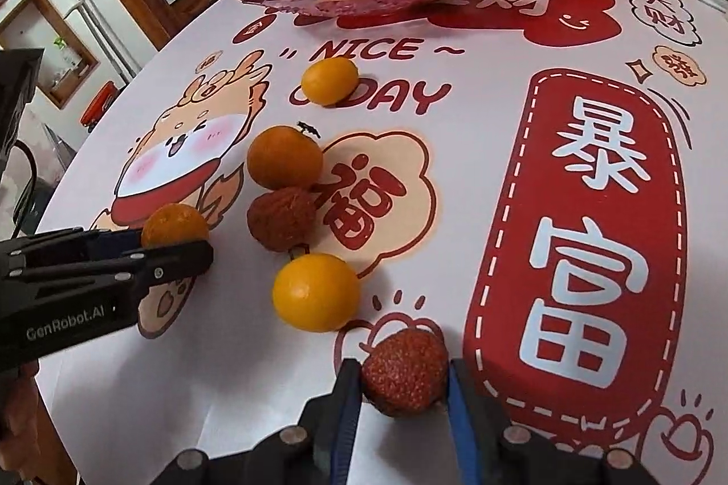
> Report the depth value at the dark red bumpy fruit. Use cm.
10.7
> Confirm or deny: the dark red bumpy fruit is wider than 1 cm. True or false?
True.
